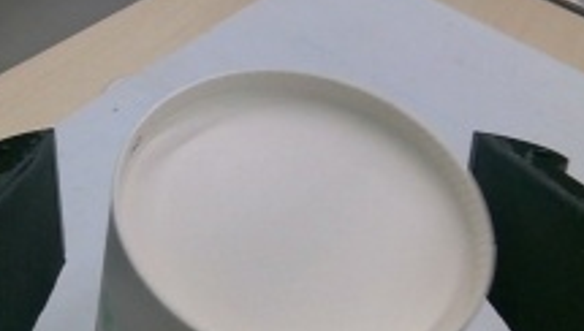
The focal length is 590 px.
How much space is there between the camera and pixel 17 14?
134.3cm

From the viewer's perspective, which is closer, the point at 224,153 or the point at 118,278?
the point at 118,278

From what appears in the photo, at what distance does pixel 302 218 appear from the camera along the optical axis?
9.1cm

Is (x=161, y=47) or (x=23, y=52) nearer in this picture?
(x=161, y=47)

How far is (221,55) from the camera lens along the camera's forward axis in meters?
0.381

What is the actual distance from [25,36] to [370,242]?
4.580ft

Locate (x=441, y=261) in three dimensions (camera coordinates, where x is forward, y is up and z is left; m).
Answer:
(0.087, -0.014, -0.021)

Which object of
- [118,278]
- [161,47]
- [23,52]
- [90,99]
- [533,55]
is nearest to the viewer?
[118,278]

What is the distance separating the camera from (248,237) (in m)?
0.086

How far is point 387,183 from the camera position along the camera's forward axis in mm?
98

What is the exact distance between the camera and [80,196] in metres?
0.287

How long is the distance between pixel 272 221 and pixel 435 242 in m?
0.024

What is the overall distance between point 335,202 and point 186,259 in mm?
26

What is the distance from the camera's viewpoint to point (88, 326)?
244 millimetres

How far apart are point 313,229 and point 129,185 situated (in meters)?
0.029

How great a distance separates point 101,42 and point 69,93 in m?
0.058

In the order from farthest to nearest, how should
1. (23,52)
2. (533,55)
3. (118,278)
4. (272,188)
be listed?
1. (23,52)
2. (533,55)
3. (272,188)
4. (118,278)

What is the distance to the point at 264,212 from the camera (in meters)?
0.089

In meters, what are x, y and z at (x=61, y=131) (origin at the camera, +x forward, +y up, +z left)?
(0.312, 0.019, 0.127)

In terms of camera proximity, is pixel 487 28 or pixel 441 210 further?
pixel 487 28

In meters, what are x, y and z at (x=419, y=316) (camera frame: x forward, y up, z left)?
(0.083, -0.020, -0.017)

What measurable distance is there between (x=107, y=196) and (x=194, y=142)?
21.1 centimetres

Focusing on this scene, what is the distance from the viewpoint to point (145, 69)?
1.173ft
